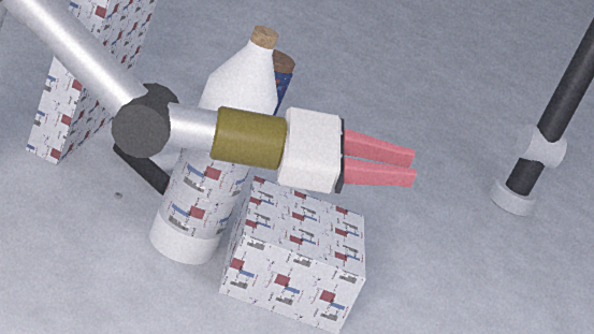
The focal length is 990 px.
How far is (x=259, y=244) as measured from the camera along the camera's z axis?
1189mm

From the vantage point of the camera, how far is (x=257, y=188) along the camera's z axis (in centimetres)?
129.7

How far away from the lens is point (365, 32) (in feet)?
7.86

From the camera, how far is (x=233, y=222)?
1381mm

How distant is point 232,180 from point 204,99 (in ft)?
0.35

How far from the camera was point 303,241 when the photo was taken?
1225 mm

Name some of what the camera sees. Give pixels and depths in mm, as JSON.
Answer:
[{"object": "bottle", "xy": [207, 180], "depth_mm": 1195}, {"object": "box", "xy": [118, 23], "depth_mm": 1308}]

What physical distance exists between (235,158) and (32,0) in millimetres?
258

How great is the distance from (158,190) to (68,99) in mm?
176

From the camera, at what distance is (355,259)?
4.050 ft

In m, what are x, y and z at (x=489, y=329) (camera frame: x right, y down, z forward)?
(0.271, 0.229, 1.397)

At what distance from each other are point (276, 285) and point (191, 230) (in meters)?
0.12

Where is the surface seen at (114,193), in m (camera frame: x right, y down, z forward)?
(-0.245, 0.036, 1.328)

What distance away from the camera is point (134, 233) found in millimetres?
1265

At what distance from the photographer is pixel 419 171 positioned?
178.8 centimetres
